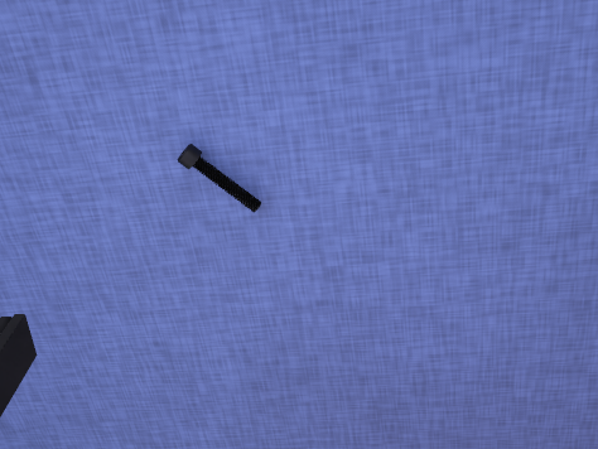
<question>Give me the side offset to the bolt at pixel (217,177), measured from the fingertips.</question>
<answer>Around 0.043 m left.</answer>
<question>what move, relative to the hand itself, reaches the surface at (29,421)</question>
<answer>Travel 0.163 m left, 0.200 m down and 0.148 m forward.</answer>
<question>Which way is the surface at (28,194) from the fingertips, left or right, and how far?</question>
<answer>0.130 m left, roughly.</answer>
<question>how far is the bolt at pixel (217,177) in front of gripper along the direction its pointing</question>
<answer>0.135 m more.</answer>
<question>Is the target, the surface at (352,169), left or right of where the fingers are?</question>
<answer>Looks like right.</answer>
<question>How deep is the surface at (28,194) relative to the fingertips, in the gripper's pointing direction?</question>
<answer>Roughly 0.145 m.</answer>
